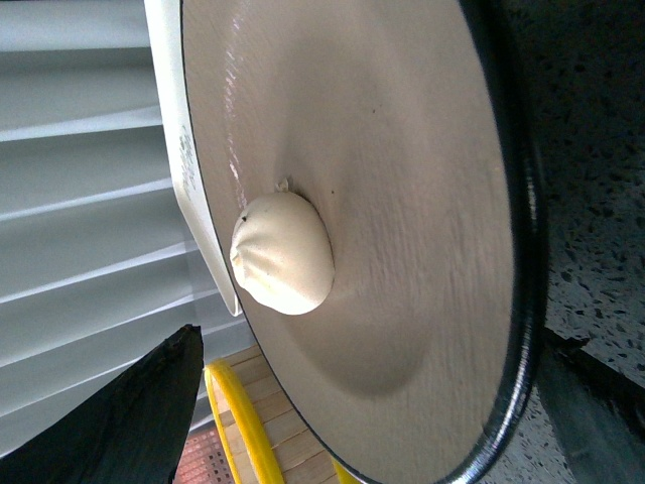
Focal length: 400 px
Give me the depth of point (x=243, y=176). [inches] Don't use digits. Nine inches
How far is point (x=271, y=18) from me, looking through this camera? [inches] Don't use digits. Six inches
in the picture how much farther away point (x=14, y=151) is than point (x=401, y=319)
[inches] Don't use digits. Sixteen inches
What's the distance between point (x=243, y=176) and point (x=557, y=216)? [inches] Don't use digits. Seven inches
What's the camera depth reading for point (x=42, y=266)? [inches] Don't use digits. Twenty-five inches
